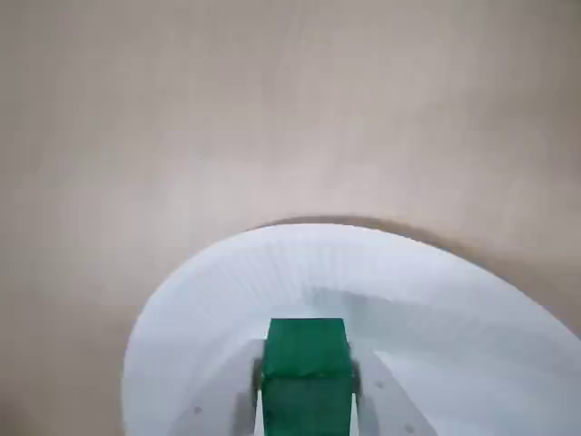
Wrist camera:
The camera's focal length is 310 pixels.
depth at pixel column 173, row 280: 0.110 m
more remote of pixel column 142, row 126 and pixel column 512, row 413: pixel column 142, row 126
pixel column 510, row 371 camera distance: 0.082 m
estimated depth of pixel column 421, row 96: 0.082 m
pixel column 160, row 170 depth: 0.110 m
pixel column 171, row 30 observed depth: 0.101 m
